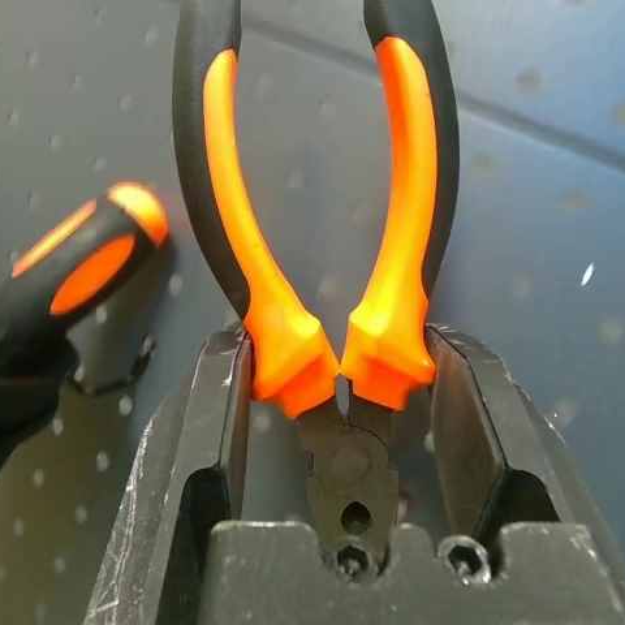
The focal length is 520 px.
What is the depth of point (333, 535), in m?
0.13
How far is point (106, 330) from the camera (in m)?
0.19
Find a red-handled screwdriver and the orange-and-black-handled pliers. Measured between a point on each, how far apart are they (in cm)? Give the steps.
Red-handled screwdriver: at (94, 250), depth ≈ 15.1 cm
Orange-and-black-handled pliers: at (352, 485), depth ≈ 13.2 cm
Difference in the image plane ≈ 9.7 cm
Depth difference = 15.1 - 13.2 = 1.9 cm
Straight-line distance = √(difference in the image plane² + depth difference²) = √(9.7² + 1.9²) = 9.9 cm
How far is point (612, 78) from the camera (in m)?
0.13
